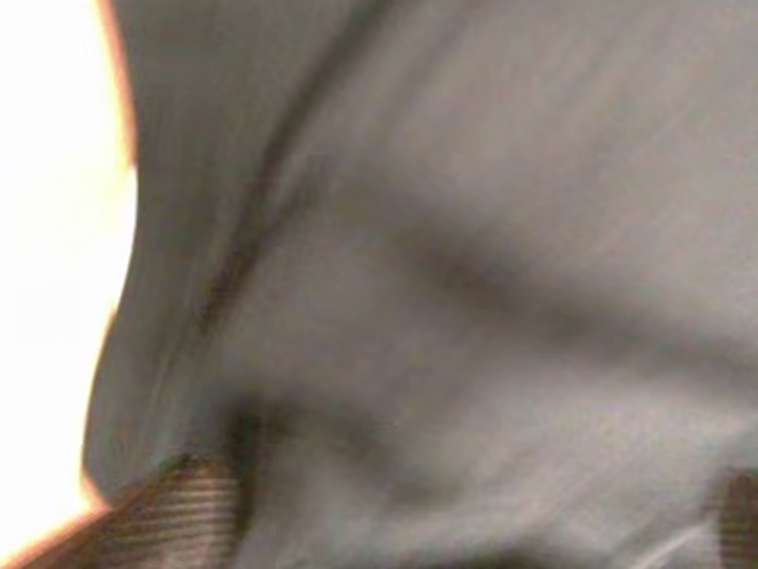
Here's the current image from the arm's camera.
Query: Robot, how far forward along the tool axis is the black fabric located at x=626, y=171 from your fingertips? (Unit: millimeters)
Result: Roughly 96 millimeters ahead of the tips.
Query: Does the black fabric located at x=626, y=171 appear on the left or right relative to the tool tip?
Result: Right, judging by the image.
